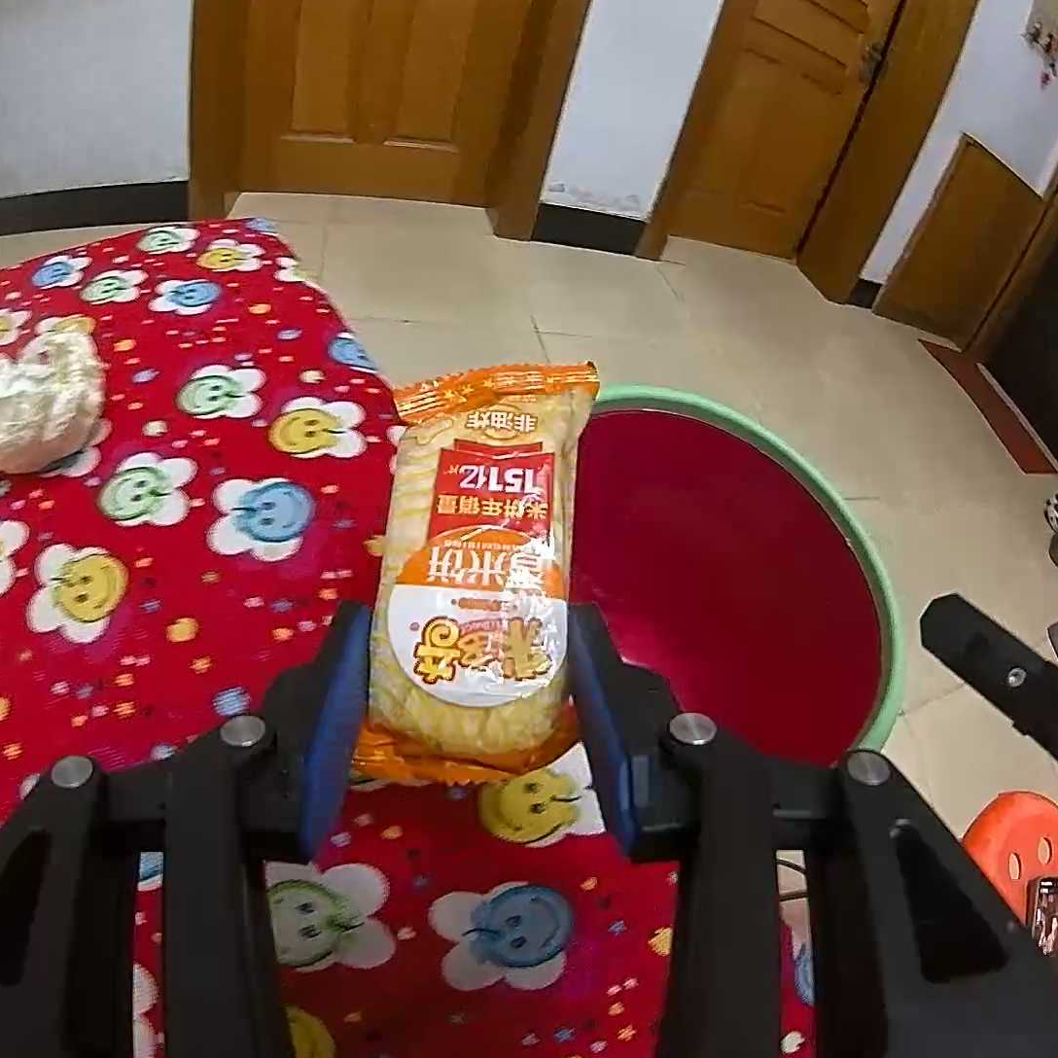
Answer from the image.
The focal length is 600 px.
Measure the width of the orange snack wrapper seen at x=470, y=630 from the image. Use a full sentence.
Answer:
The orange snack wrapper seen at x=470, y=630 has a width of 3.7 cm.
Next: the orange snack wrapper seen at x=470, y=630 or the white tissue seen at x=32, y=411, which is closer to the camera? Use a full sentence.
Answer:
In the comparison between the orange snack wrapper seen at x=470, y=630 and the white tissue seen at x=32, y=411, the closer to the camera is the orange snack wrapper.
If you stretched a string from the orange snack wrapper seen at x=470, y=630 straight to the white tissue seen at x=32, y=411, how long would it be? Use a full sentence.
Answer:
Going straight from the orange snack wrapper seen at x=470, y=630 to the white tissue seen at x=32, y=411 covers 17.3 cm.
